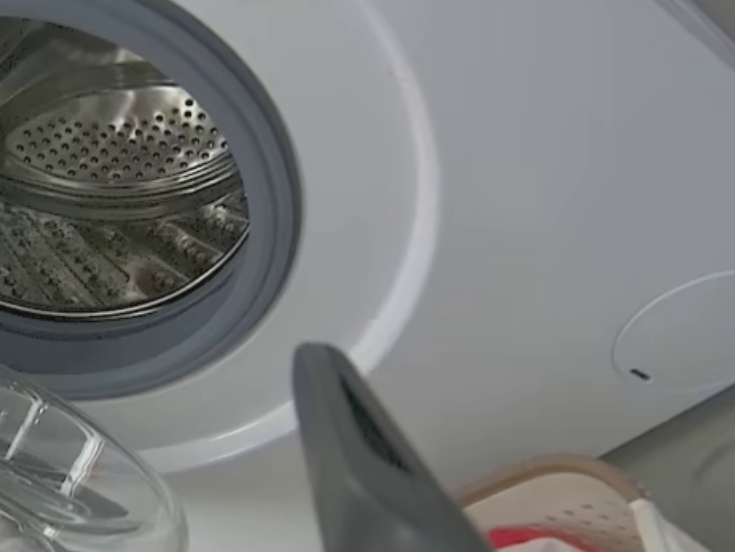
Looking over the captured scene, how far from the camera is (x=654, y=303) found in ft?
1.802

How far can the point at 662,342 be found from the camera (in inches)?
22.61

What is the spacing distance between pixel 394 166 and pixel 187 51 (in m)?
0.136

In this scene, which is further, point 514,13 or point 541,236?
point 541,236

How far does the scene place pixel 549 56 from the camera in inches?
16.64

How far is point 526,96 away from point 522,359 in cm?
19.7

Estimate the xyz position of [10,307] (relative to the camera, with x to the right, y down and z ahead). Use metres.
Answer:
(-0.291, 0.023, 0.606)

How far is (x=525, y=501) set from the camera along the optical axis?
22.06 inches

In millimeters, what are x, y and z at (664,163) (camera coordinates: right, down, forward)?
(148, -58, 477)

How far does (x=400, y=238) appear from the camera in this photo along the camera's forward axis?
1.657 feet

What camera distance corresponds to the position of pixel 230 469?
2.044 ft

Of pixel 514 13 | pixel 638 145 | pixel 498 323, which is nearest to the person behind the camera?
pixel 514 13

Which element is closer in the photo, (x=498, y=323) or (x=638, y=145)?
(x=638, y=145)

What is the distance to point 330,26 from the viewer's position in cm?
41.0

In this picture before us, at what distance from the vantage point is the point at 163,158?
2.856 ft

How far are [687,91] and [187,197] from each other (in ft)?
1.911

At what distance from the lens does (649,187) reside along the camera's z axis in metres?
0.486

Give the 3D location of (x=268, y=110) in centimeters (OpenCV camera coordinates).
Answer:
(-5.5, -9.2, 44.3)

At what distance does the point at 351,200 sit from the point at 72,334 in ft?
0.894

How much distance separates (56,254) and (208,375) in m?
0.336

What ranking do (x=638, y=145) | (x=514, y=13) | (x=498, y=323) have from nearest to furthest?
(x=514, y=13) → (x=638, y=145) → (x=498, y=323)

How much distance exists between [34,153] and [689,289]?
2.122ft

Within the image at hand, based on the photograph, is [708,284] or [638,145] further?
[708,284]
